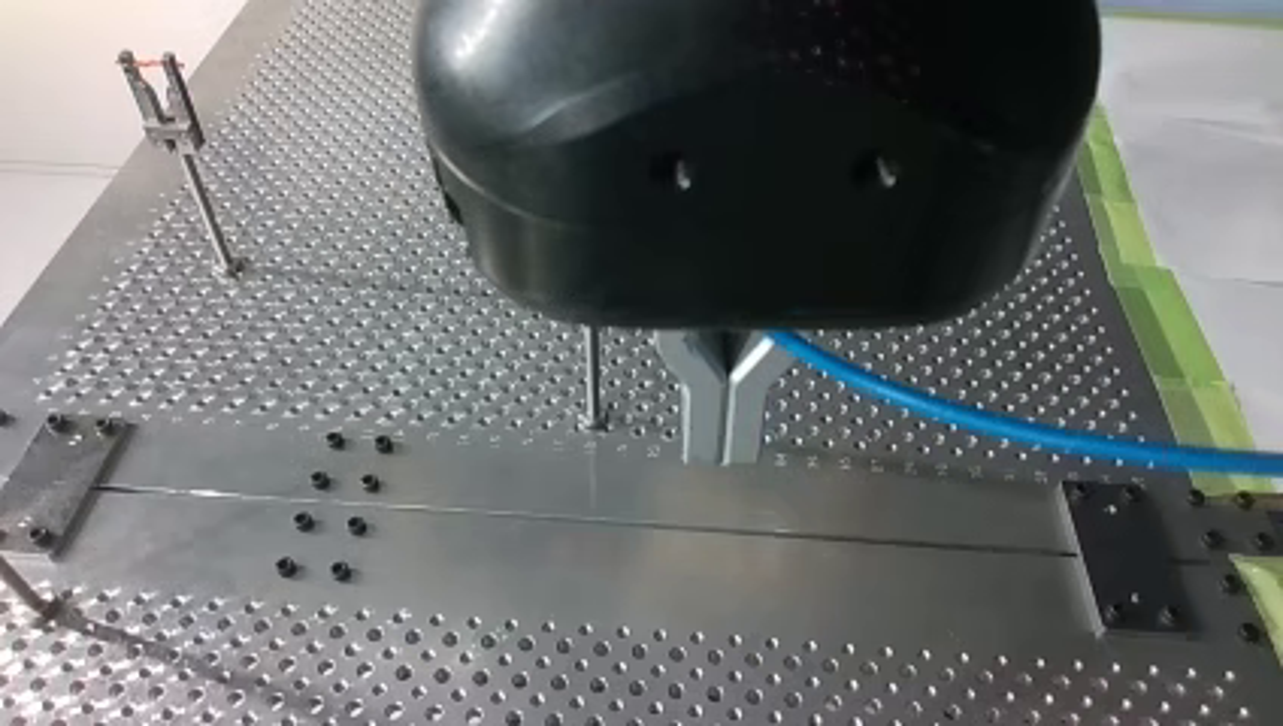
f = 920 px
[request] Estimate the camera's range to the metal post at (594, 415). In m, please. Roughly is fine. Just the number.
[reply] 0.59
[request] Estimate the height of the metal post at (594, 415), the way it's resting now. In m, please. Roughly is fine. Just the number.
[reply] 0.04
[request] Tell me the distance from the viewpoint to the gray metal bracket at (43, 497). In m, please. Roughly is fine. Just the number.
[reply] 0.54
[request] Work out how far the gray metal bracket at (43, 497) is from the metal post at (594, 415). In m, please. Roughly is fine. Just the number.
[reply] 0.32
